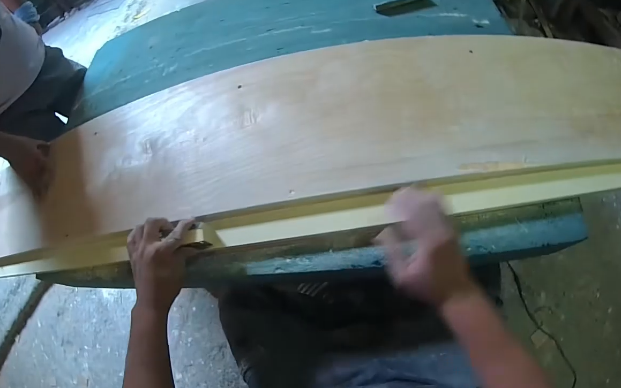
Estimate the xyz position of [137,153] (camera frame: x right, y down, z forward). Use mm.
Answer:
(-340, -85, 582)

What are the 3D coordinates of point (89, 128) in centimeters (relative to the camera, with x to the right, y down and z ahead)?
(-51.9, -16.5, 63.6)

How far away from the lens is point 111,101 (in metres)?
0.74

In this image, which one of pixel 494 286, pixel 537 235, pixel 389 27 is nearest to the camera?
pixel 537 235

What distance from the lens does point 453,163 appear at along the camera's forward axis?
47.0 centimetres

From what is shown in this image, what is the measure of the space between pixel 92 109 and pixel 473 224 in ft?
3.18

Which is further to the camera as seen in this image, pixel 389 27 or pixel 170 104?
pixel 389 27

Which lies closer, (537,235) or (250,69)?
(537,235)

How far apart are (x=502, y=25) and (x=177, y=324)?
57.89 inches

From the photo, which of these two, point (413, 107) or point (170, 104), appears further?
point (170, 104)

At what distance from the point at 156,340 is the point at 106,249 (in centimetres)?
25.5

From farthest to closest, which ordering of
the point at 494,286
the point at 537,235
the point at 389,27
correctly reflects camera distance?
the point at 389,27 → the point at 494,286 → the point at 537,235

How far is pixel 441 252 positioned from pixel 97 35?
2629mm

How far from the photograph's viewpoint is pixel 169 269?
1.457 ft

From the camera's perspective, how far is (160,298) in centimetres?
42.2

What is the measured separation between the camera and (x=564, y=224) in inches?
17.45

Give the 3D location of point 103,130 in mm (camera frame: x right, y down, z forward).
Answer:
(-462, -150, 621)

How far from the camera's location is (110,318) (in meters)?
1.25

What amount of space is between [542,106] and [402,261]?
39.8 cm

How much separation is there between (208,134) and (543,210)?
0.60 m

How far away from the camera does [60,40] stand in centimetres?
207.5

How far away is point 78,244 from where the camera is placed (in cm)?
55.0

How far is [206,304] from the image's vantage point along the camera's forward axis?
3.888 feet
